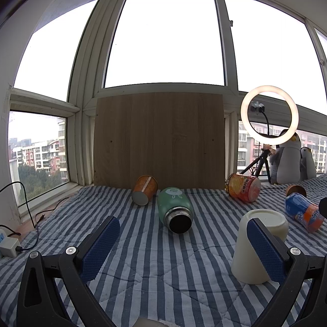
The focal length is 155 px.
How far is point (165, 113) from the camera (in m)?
0.575
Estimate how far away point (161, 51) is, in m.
0.574
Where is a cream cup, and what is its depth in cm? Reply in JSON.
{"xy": [246, 254], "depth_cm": 16.4}
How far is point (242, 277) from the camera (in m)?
0.167
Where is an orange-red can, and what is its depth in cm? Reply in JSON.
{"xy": [244, 187], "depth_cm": 43.8}
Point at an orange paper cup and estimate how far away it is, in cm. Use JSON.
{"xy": [144, 189], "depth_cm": 42.7}
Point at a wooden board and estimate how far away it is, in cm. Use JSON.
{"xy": [159, 140], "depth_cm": 58.2}
